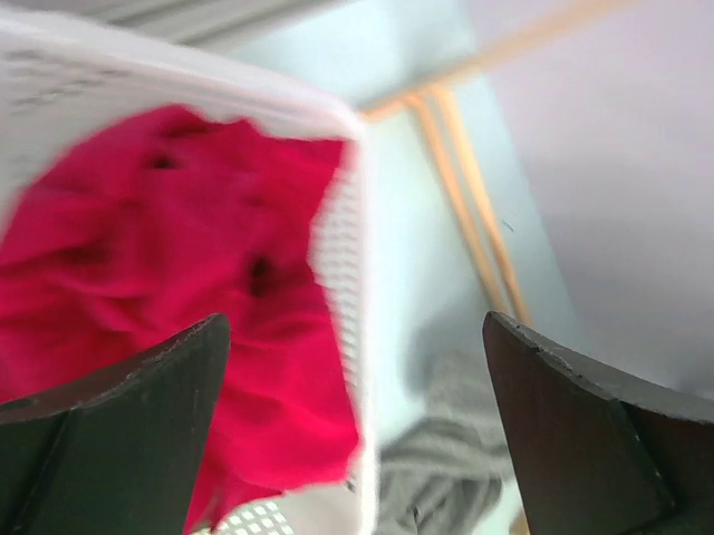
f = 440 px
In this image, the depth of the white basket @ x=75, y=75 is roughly 25cm.
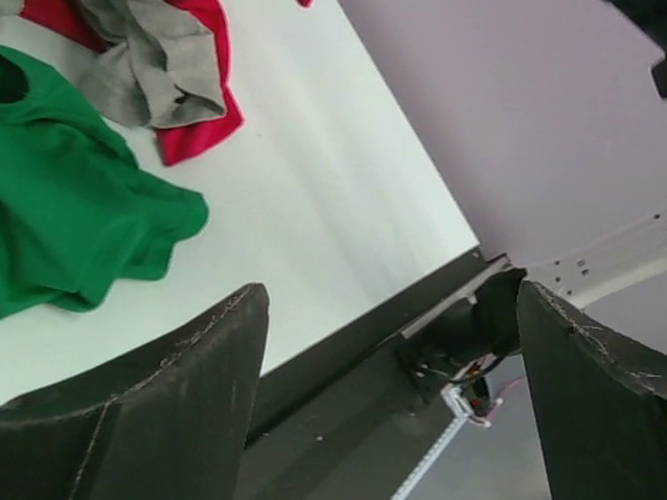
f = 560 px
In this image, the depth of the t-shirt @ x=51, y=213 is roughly 34cm.
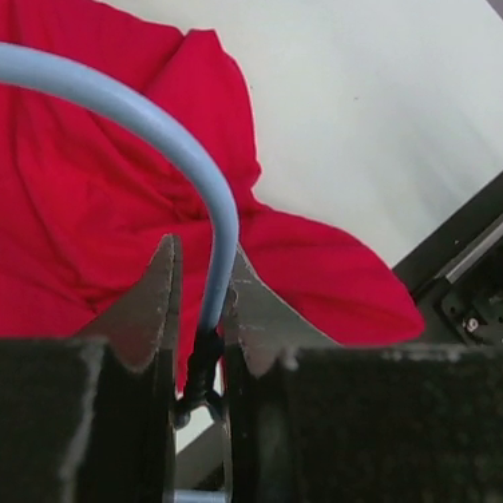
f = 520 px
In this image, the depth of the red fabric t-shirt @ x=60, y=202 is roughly 46cm.
